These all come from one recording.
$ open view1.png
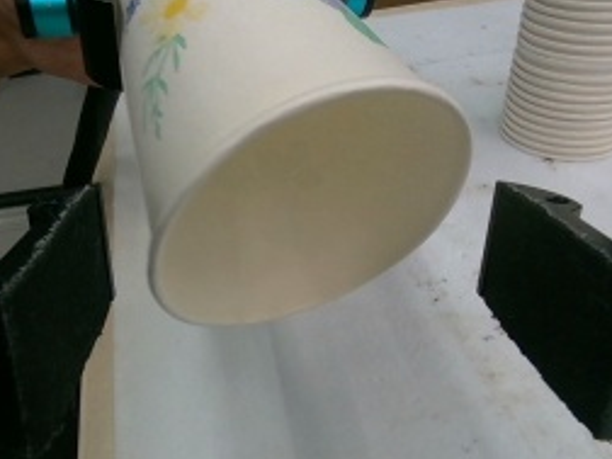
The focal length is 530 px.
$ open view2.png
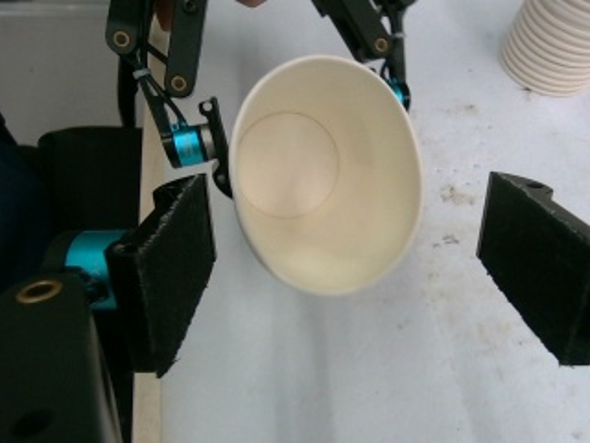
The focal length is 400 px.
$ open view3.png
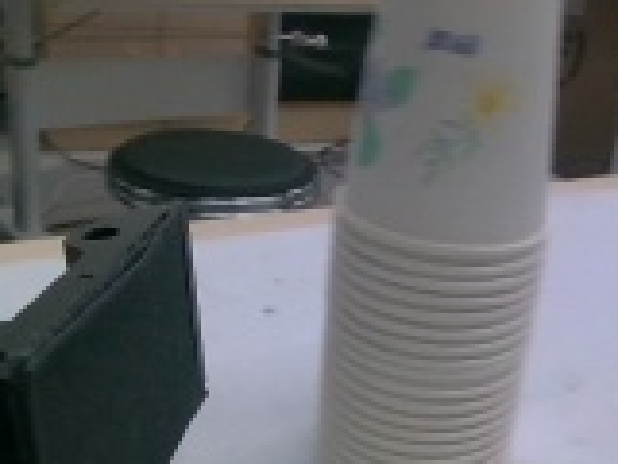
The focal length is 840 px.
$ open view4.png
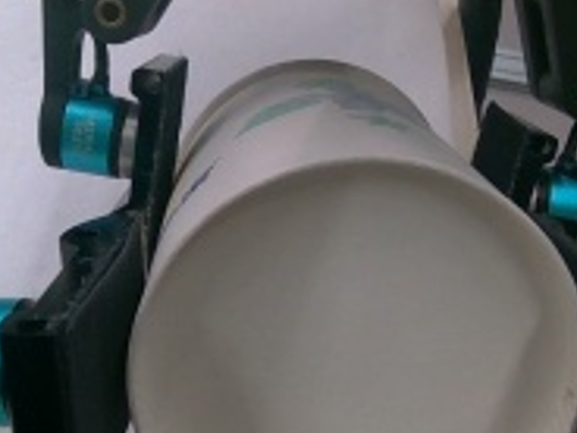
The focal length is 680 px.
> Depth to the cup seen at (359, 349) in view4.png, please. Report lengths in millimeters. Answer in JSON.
{"answer_mm": 80}
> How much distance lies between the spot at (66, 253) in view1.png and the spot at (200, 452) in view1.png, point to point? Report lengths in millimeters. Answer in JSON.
{"answer_mm": 123}
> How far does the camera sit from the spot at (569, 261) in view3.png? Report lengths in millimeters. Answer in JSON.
{"answer_mm": 500}
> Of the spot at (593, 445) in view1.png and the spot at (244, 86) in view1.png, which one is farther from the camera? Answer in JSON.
{"answer": "spot at (593, 445) in view1.png"}
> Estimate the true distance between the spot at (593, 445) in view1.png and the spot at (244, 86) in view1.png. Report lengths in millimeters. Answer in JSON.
{"answer_mm": 177}
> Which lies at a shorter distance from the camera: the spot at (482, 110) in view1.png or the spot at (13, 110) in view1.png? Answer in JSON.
{"answer": "spot at (482, 110) in view1.png"}
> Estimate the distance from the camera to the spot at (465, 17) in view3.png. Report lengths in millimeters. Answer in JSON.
{"answer_mm": 226}
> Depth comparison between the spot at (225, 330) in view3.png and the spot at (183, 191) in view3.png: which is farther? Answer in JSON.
{"answer": "spot at (183, 191) in view3.png"}
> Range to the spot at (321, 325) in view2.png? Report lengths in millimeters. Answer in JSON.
{"answer_mm": 205}
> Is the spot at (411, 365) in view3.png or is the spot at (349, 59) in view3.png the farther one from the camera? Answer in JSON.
{"answer": "spot at (349, 59) in view3.png"}
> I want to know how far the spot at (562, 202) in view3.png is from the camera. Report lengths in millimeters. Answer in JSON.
{"answer_mm": 602}
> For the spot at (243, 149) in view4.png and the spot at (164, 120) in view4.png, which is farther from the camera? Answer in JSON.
{"answer": "spot at (164, 120) in view4.png"}
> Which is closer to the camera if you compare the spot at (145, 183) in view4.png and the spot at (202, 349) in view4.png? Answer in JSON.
{"answer": "spot at (202, 349) in view4.png"}
